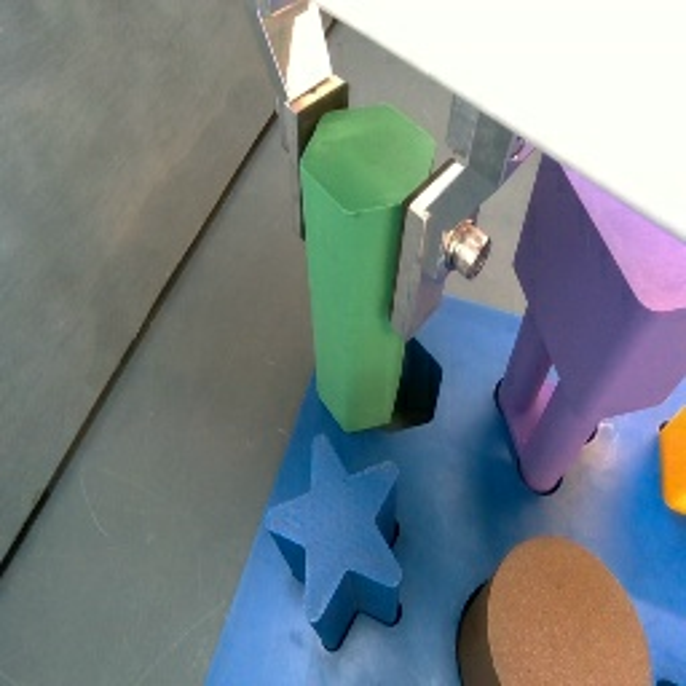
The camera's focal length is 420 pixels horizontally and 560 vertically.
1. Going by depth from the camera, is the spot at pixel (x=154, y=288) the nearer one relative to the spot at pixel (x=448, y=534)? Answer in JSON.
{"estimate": false}
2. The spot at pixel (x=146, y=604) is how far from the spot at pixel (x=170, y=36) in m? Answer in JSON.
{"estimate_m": 0.311}
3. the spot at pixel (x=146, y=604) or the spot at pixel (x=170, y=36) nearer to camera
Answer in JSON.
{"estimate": "spot at pixel (x=146, y=604)"}
